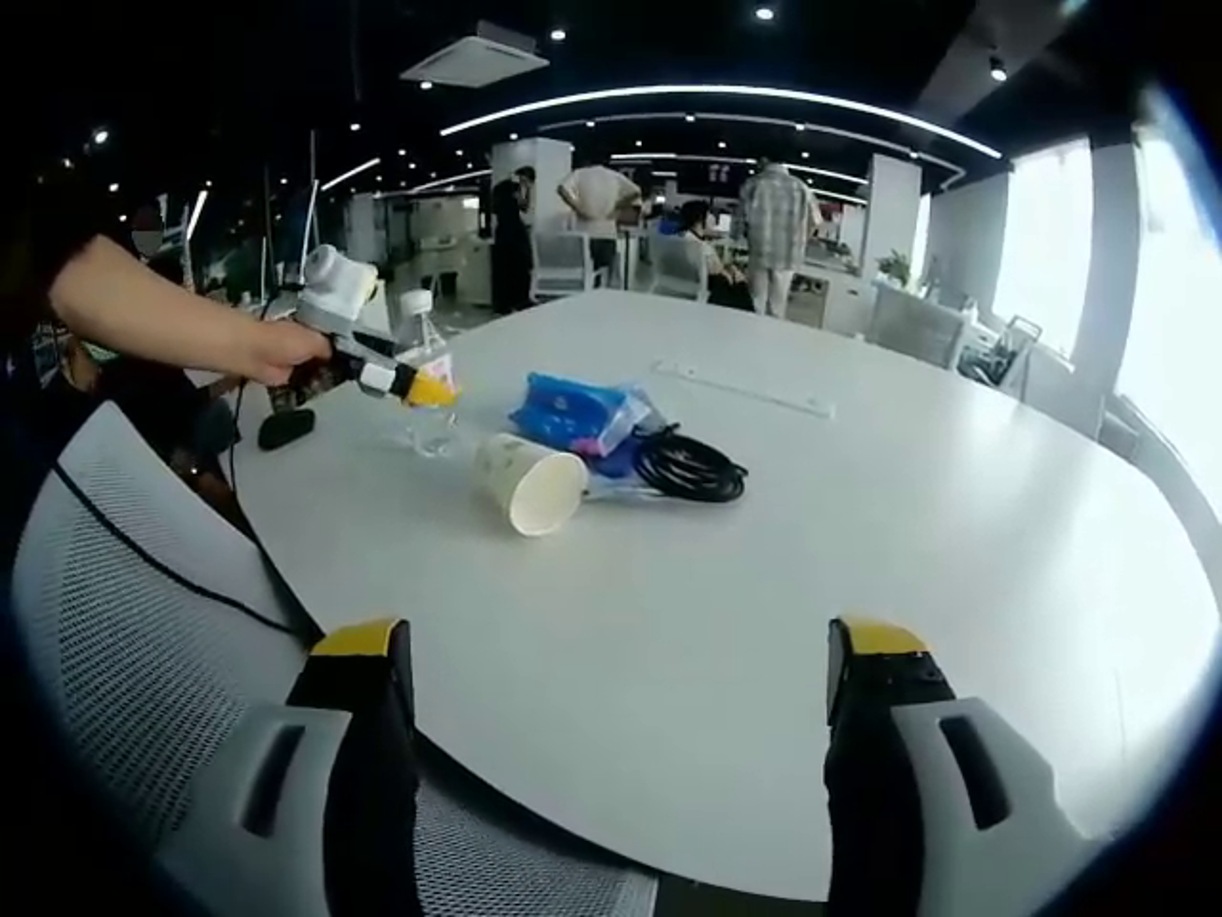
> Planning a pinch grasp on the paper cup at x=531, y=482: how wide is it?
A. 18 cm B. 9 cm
B
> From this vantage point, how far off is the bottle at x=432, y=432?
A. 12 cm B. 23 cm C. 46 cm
C
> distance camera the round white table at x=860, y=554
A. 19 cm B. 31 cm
B
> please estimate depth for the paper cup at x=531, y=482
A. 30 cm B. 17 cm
A
